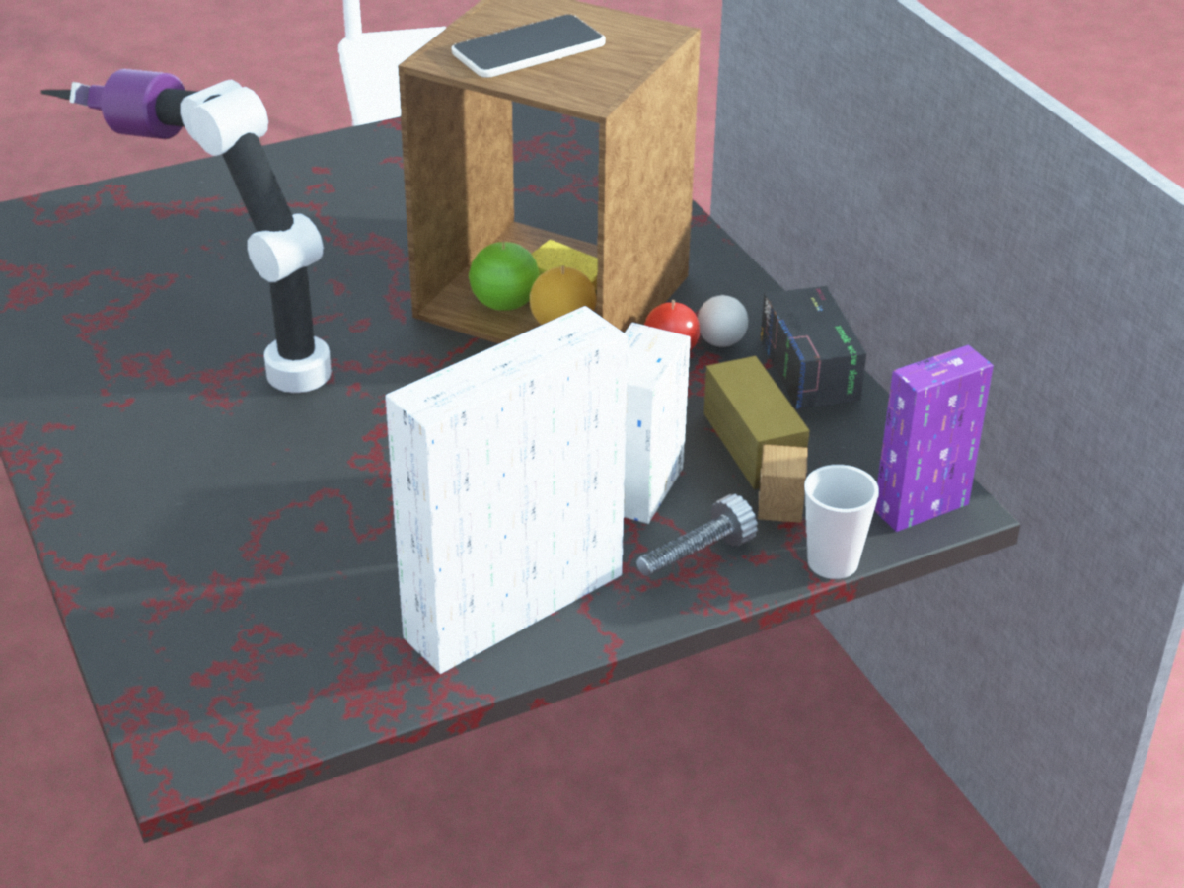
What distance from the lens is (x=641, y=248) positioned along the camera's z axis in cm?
202.3

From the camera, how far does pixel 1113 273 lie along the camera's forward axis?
78.29 inches

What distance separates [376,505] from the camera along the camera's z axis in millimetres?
1852

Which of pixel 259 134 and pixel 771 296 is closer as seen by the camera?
pixel 259 134

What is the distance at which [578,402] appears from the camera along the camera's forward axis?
1603mm

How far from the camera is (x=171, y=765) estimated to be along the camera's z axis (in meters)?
1.581

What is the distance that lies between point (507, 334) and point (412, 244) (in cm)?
14.5

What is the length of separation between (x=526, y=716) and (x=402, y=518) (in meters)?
1.155

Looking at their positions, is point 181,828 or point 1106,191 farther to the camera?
point 1106,191

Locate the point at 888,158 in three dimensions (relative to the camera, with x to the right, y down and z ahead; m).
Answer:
(0.373, -0.360, 2.336)

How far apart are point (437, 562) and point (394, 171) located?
2.982ft

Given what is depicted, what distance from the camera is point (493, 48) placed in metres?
1.930

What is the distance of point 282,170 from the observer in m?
2.369

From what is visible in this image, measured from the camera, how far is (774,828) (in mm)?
2547

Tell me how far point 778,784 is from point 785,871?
15.2cm

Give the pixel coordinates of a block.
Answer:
[782,483]

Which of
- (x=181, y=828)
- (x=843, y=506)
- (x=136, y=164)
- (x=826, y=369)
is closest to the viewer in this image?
(x=181, y=828)

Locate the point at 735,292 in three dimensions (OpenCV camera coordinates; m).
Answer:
(0.167, -0.176, 2.158)
